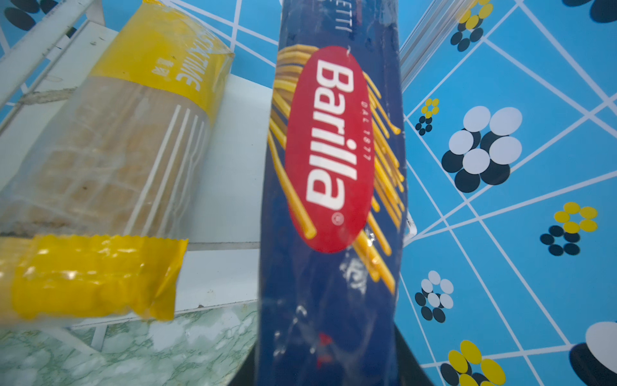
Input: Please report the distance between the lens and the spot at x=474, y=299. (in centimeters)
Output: About 31.6 cm.
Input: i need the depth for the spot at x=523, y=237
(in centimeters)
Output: The depth is 27.4 cm.
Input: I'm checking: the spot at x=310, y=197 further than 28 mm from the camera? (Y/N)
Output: Y
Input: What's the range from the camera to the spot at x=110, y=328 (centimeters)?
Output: I'd say 32.0 cm.
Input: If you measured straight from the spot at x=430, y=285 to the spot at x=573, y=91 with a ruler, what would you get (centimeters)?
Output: Estimated: 30.6 cm.
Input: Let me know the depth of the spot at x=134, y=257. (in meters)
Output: Its depth is about 0.086 m.
